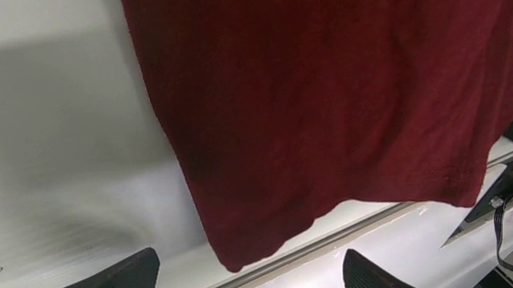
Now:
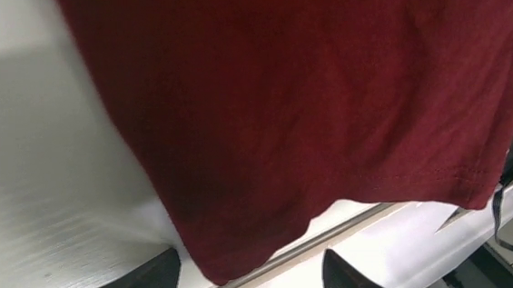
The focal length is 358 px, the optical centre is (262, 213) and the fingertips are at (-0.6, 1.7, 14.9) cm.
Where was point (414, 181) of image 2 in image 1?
[408, 180]
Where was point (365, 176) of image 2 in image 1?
[364, 176]
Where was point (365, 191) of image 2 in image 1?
[365, 190]
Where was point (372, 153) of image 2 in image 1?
[369, 154]
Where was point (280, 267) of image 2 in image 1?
[287, 265]
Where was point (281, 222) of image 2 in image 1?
[289, 214]
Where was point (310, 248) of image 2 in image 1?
[317, 248]
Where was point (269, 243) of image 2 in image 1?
[279, 233]
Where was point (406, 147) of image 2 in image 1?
[399, 148]
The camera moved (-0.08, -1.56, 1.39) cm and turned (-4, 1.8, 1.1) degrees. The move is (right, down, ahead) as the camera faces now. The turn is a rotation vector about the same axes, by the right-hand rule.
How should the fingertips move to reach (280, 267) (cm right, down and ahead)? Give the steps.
In image 1: (287, 265)
Lens distortion: small
With the camera's turn undone = (287, 265) rotated by (4, -1.8, -1.1) degrees = (276, 239)
Parallax in y = 239 - 267 = -28 px
Pixels from centre = 239 - 213 = 26 px
Depth = (focal length × move down - pixels from centre × move ahead) / parallax = (358 × (-1.56) - 26 × 1.39) / (-28) = (-558.48 - 36.14) / (-28) = -594.62 / (-28) = 21.2 cm
Right of the camera = (x - centre x) × depth / focal length = (280 - 262) × 21.2 / 358 = 1.1 cm
Down from the camera = (y - centre y) × depth / focal length = (267 - 213) × 21.2 / 358 = 3.2 cm
From the fingertips = (right, down, depth) - fingertips = (1.1, 3.2, 21.2) - (-0.6, 1.7, 14.9) = (1.7, 1.5, 6.3) cm
Would the fingertips close on that exact spot? no
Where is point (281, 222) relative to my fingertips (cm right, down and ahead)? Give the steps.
In image 1: (289, 214)
Lens distortion: small
With the camera's turn undone = (289, 214) rotated by (4, -1.8, -1.1) degrees = (278, 189)
Parallax in y = 189 - 222 = -33 px
Pixels from centre = 189 - 213 = -24 px
Depth = (focal length × move down - pixels from centre × move ahead) / parallax = (358 × (-1.56) - (-24) × 1.39) / (-33) = (-558.48 - (-33.36)) / (-33) = -525.12 / (-33) = 15.9 cm
Right of the camera = (x - centre x) × depth / focal length = (281 - 262) × 15.9 / 358 = 0.8 cm
Down from the camera = (y - centre y) × depth / focal length = (222 - 213) × 15.9 / 358 = 0.4 cm
From the fingertips = (right, down, depth) - fingertips = (0.8, 0.4, 15.9) - (-0.6, 1.7, 14.9) = (1.4, -1.3, 1.0) cm
Would the fingertips close on that exact spot? no
